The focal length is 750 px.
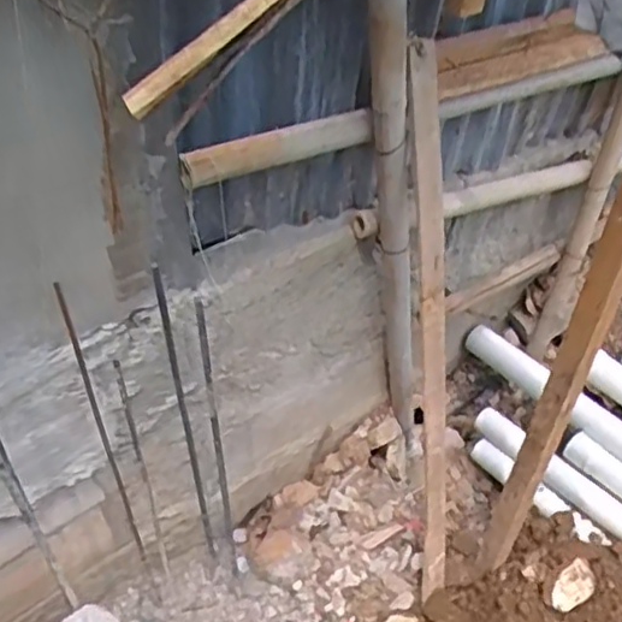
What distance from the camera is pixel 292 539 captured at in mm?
1758

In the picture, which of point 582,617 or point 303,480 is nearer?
point 582,617

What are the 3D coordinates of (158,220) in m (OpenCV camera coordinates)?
(-0.226, -0.135, 1.129)

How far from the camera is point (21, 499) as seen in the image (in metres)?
1.113

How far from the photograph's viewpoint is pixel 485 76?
4.190 feet

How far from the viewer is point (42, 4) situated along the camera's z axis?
767mm

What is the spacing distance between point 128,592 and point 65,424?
22.17 inches

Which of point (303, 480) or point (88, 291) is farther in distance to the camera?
point (303, 480)

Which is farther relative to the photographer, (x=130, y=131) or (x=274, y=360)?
(x=274, y=360)

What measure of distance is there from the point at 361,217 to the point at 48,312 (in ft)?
1.914

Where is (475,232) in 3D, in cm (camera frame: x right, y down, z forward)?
(36.1, -17.1, 161.3)

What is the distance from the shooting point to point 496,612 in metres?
1.505

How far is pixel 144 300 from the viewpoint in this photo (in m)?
1.219

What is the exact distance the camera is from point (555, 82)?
1.372m

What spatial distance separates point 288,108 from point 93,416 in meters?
0.599

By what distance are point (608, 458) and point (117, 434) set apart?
1.069 metres

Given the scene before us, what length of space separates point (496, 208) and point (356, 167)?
1.253 feet

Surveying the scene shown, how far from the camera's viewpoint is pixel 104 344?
1.227 m

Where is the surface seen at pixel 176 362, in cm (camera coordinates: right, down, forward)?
(-23.5, 9.0, 134.1)

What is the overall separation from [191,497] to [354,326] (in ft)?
1.643

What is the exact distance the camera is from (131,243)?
45.37 inches

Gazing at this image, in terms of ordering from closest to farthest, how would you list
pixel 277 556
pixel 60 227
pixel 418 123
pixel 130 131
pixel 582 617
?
pixel 130 131 → pixel 60 227 → pixel 418 123 → pixel 582 617 → pixel 277 556

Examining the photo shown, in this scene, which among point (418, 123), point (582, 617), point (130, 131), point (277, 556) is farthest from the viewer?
point (277, 556)
